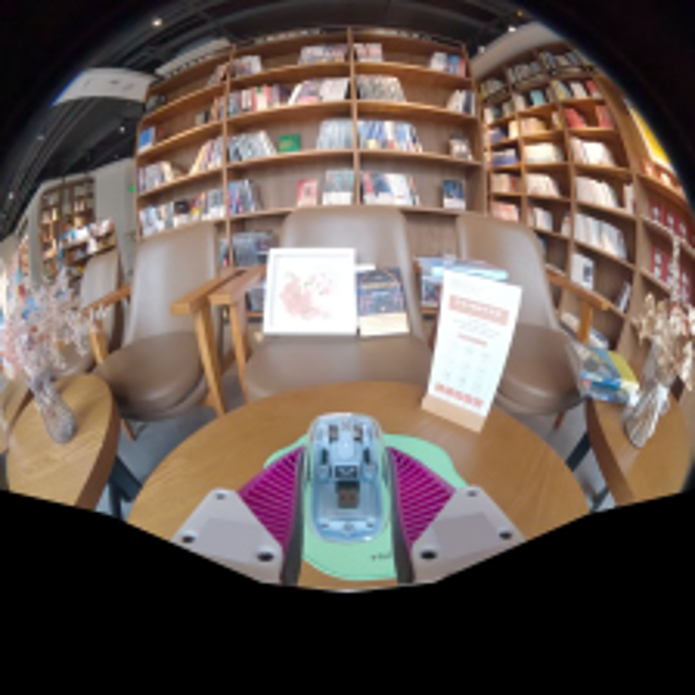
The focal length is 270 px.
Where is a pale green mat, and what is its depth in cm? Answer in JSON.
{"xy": [367, 563], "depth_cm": 20.5}
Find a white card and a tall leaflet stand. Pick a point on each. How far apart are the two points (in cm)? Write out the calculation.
White card: pixel (311, 290), depth ≈ 86.1 cm
Tall leaflet stand: pixel (470, 342), depth ≈ 33.6 cm
Difference across the image ≈ 33.0 cm
Depth difference = 86.1 - 33.6 = 52.5 cm
Straight-line distance = sqrt(difference across the image^2 + depth difference^2) = sqrt(33.0^2 + 52.5^2) = 62.0 cm
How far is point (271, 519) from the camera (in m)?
0.082
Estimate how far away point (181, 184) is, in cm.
150.4
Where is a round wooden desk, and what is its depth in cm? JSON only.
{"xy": [218, 445], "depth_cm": 34.6}
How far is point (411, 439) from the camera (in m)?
0.357
